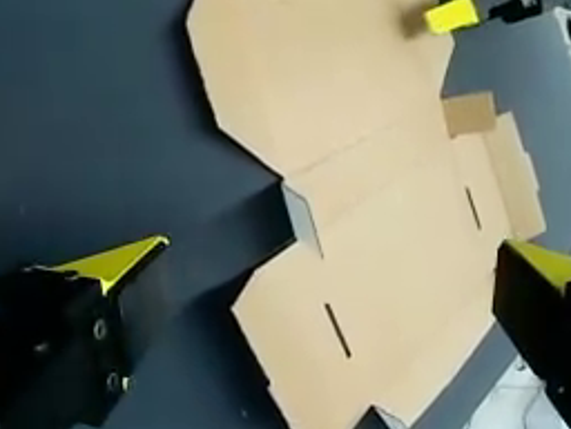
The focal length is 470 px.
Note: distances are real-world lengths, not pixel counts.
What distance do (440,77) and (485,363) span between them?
0.915 feet

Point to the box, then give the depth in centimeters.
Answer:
(333,115), 31.0 centimeters

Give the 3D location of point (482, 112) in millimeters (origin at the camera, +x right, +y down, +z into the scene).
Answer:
(169, -82, 373)

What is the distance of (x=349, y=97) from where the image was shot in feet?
1.05

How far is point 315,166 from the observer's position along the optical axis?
29.8cm

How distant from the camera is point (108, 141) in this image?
0.22 meters

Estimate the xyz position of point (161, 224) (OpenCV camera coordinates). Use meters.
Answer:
(-0.063, 0.007, 0.237)

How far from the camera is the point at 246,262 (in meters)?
0.27

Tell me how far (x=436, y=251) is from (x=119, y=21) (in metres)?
0.29

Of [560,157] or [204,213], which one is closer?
[204,213]

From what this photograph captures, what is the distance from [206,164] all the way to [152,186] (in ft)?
0.11

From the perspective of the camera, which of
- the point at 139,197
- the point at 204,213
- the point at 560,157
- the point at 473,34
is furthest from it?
the point at 560,157

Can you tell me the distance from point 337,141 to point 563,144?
0.46 meters

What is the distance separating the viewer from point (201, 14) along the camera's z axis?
9.55 inches

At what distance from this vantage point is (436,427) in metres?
0.37

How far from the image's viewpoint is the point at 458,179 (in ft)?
1.31

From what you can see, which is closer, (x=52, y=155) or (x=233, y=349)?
(x=52, y=155)

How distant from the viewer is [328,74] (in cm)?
30.9
